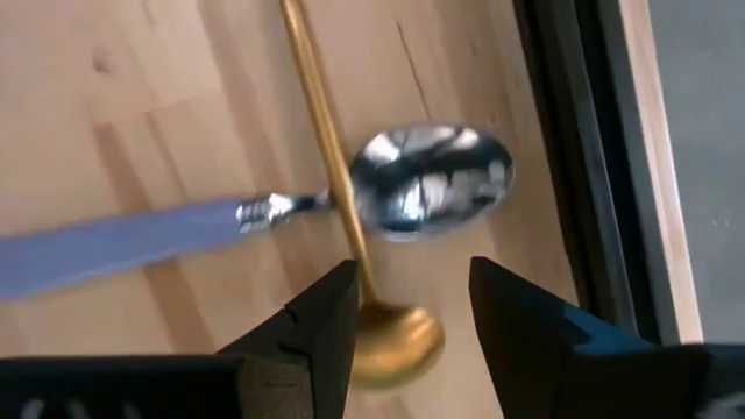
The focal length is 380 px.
Prompt: how far is the gold spoon off the gripper centerline, left or right?
Response: left by 4 mm

Prompt: how far in front of the tool tip is the gold spoon, along the approach
Response: 9 mm

Prompt: For alignment with the gold spoon, how much vertical motion in the tool frame does the gripper need?
Response: down by 27 mm

